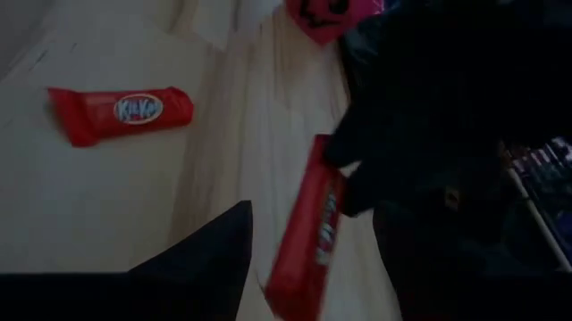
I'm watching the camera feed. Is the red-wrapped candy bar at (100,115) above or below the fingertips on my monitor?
Above.
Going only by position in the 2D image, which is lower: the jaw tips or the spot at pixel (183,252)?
The spot at pixel (183,252).
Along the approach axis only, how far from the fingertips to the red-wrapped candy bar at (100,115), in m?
0.084 m.
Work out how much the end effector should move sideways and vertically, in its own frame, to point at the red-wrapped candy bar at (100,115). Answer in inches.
5.1 in left / 0.8 in up.
